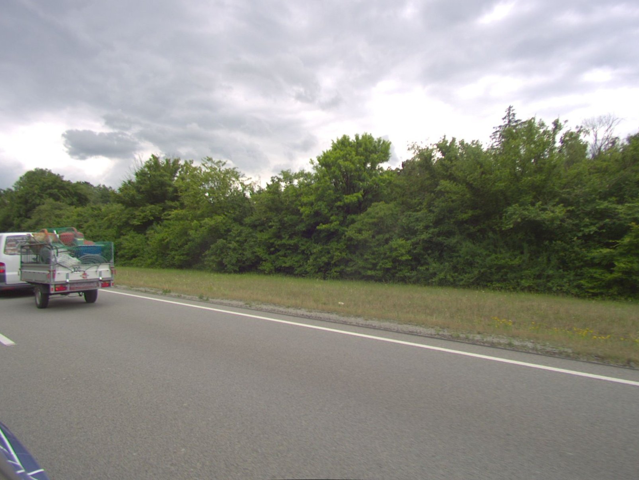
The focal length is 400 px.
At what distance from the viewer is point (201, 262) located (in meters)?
32.2

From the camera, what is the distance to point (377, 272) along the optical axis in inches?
816

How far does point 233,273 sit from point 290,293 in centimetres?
1423

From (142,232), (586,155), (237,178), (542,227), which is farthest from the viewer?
(142,232)

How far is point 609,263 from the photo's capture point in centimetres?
1599

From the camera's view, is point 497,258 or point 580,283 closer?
point 580,283

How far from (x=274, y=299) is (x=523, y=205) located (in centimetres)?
1140

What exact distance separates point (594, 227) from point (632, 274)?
6.66 feet

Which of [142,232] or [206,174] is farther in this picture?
[142,232]

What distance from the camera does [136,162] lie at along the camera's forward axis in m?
42.6

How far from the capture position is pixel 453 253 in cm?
1960

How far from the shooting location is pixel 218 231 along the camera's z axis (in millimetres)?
28752

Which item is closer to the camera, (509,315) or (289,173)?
(509,315)

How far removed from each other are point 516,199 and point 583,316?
397 inches

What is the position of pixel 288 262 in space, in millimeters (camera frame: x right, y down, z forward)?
(-1931, 1385, 25222)

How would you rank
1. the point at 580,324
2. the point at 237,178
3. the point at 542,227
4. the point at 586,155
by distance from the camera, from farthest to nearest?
the point at 237,178 > the point at 586,155 > the point at 542,227 > the point at 580,324

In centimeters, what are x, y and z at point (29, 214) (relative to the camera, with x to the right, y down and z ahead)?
(-4541, -388, 6240)

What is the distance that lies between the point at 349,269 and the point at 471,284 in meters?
6.80

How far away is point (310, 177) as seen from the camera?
90.9 ft

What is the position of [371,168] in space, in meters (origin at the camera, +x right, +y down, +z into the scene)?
(3.25, -4.38, 25.11)

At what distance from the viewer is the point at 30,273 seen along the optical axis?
33.1ft

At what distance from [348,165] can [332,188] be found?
184 cm

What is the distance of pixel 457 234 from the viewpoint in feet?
65.4
